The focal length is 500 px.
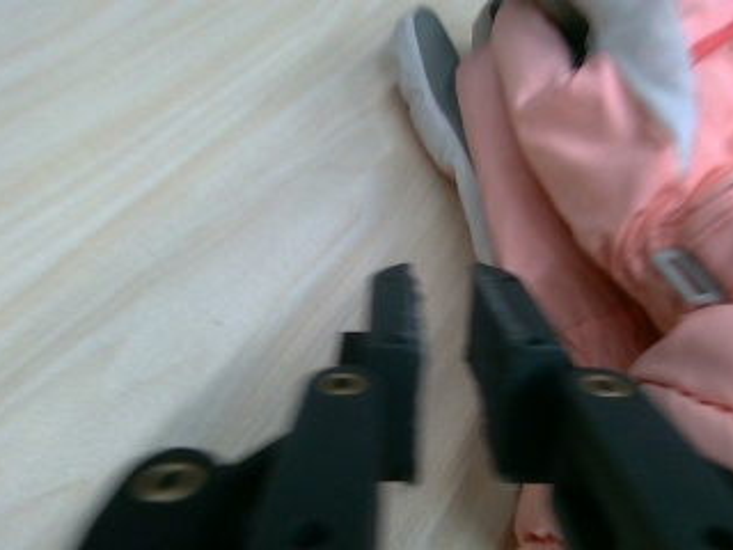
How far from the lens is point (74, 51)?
19.6 centimetres

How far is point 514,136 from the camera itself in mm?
164

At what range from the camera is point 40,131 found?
0.585 ft

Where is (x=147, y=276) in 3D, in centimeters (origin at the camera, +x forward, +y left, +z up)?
(16.0, 6.8, 0.0)

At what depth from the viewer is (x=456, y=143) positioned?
0.584 feet

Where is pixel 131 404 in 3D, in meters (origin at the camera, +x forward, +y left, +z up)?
(0.143, 0.066, -0.036)

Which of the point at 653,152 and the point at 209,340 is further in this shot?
the point at 209,340

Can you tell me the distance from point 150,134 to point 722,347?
18.5cm

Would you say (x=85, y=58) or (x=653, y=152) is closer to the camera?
(x=653, y=152)

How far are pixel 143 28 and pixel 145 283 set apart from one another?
0.377 feet

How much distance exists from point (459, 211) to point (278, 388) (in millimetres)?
93

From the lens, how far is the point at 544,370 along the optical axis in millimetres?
75

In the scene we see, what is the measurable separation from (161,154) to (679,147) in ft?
0.54

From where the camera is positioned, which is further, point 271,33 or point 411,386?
point 271,33

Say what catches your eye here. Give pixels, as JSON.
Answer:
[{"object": "glove", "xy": [718, 230]}]

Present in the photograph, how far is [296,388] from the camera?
151 millimetres

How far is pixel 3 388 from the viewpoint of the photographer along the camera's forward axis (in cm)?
14.2

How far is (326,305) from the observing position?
16.4cm
